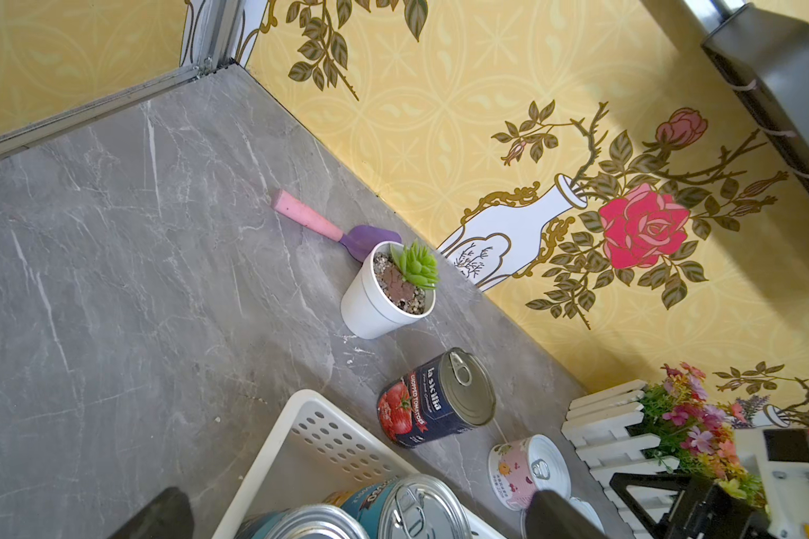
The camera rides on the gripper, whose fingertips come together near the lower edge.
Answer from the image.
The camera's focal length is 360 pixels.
Which horizontal and vertical shift centers the end effector on the dark-labelled can at (409,512), in centimeters?
3.9 to the right and 14.4 down
left or right for the dark can at (440,400)
right
Tell me whether the white pot at (373,316) is left or right of the end effector.
right
how much further forward from the gripper tips to the dark can at (440,400)
Report lengths in centimeters.
19.5
